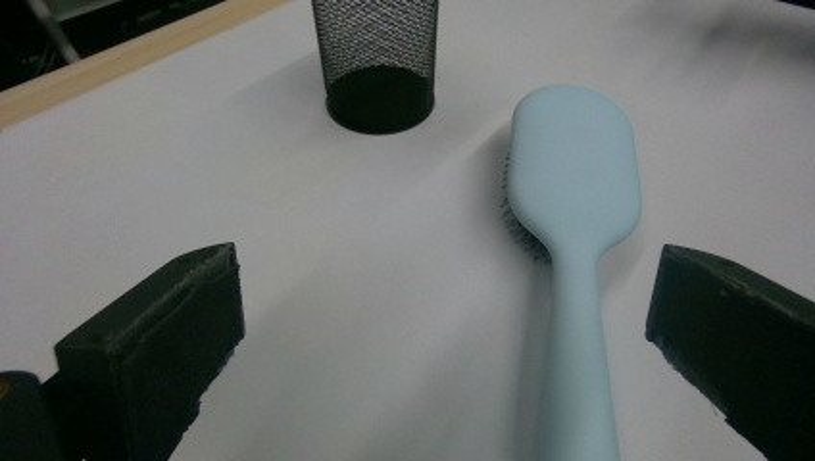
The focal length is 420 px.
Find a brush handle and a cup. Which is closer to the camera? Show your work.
Brush handle: pixel (579, 438), depth ≈ 15.8 cm
Cup: pixel (375, 33), depth ≈ 24.2 cm
Compare the depths: 15.8 < 24.2
Answer: brush handle
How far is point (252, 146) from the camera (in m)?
0.29
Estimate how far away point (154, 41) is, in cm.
42.0
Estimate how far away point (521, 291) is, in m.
0.22
